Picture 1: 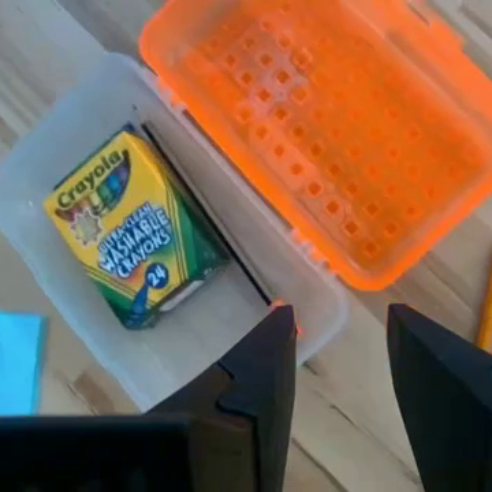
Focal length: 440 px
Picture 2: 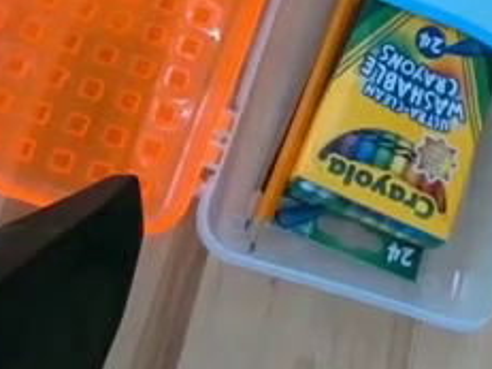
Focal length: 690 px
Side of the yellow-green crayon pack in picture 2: right.
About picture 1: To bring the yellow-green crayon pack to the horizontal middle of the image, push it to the right.
